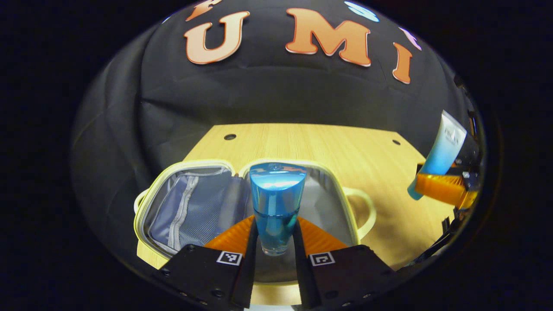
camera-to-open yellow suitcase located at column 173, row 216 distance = 8.7 inches
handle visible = true
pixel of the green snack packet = not in this picture
